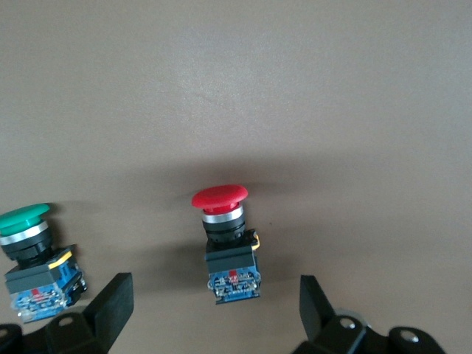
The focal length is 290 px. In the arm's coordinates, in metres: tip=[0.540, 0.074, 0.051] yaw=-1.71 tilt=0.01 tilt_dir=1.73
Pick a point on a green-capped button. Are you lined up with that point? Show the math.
Green-capped button: at (15, 221)
Spot straight below the gripper: (222, 260)
Error right in the picture ~ -0.136 m
Error up in the picture ~ 0.030 m
Picture right, in the arm's axes = (cos(yaw), sin(yaw)) = (cos(-1.71), sin(-1.71)) = (-0.139, -0.990)
Picture up, in the arm's axes = (-sin(yaw), cos(yaw)) = (0.990, -0.139)
Move = error right * picture right + error up * picture up = -0.136 * (-0.139, -0.990) + 0.030 * (0.990, -0.139) = (0.049, 0.130) m
Target = tip + move = (0.540, 0.074) + (0.049, 0.130) = (0.589, 0.204) m
Distance to move = sqrt(0.049**2 + 0.130**2) = 0.139 m
Lined up (within 0.02 m)? 0.139 >= 0.02, so no
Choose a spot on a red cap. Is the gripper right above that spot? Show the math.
Red cap: at (220, 199)
Spot straight below the gripper: (222, 260)
Error right in the picture ~ 0.000 m
Error up in the picture ~ 0.042 m
Picture right, in the arm's axes = (cos(yaw), sin(yaw)) = (cos(-1.71), sin(-1.71)) = (-0.139, -0.990)
Picture up, in the arm's axes = (-sin(yaw), cos(yaw)) = (0.990, -0.139)
Move = error right * picture right + error up * picture up = 0.000 * (-0.139, -0.990) + 0.042 * (0.990, -0.139) = (0.042, -0.006) m
Target = tip + move = (0.540, 0.074) + (0.042, -0.006) = (0.582, 0.068) m
Distance to move = sqrt(0.042**2 + (-0.006)**2) = 0.042 m
Lined up (within 0.02 m)? 0.042 >= 0.02, so no
